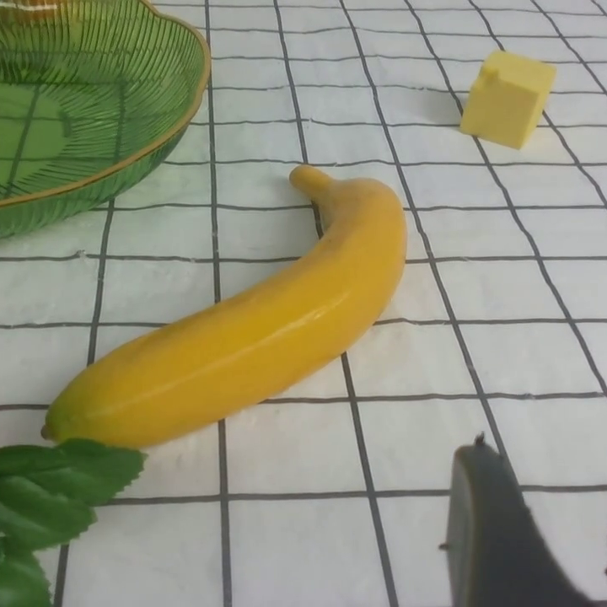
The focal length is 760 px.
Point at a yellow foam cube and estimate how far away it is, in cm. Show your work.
Location: (514, 81)
Opposite edges: (494, 141), (521, 55)
Size in pixels = √((521 − 494)² + (141 − 55)²) = 90 px
Real size ≈ 4.6 cm
Distance = focal length × real size ÷ size in pixels = 760 × 4.6 ÷ 90 = 38.8 cm
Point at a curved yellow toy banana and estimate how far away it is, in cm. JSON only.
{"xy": [222, 359], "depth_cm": 24.8}
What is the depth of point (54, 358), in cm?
29.0
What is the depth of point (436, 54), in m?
0.495
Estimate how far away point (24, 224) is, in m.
0.328
